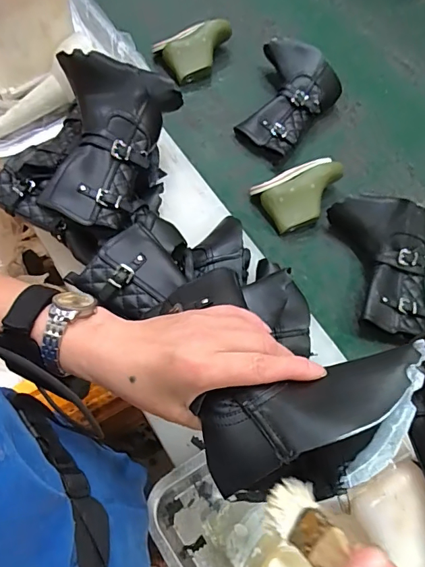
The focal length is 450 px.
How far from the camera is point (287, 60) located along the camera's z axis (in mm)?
797

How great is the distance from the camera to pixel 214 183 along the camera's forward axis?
2.366ft

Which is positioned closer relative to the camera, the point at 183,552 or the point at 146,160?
the point at 183,552

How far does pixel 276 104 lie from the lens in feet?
2.548

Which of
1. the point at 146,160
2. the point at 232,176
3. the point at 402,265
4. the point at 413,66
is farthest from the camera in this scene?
the point at 413,66

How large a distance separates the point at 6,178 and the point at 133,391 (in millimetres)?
395

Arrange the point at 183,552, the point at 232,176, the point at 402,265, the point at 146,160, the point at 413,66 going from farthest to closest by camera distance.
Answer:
the point at 413,66, the point at 232,176, the point at 402,265, the point at 146,160, the point at 183,552

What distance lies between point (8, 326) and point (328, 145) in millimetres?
631

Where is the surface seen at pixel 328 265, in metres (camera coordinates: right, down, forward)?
(0.161, -0.018, 0.678)

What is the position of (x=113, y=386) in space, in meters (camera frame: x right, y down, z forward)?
(-0.068, 0.071, 0.289)

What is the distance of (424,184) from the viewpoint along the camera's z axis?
76.3 cm

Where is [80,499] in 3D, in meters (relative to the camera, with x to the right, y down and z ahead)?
(-0.095, 0.155, 0.297)

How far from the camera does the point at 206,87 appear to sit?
2.686ft

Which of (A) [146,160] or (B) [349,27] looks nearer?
(A) [146,160]

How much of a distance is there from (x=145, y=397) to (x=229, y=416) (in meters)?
0.055

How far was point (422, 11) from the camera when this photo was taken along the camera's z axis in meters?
0.991

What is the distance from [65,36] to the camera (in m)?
0.675

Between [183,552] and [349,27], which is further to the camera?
[349,27]

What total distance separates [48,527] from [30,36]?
66.6 centimetres

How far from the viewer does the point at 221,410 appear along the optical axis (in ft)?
0.917

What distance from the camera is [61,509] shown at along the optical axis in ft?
0.812

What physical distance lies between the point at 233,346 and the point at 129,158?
0.336 meters

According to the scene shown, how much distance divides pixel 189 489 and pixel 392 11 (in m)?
0.977
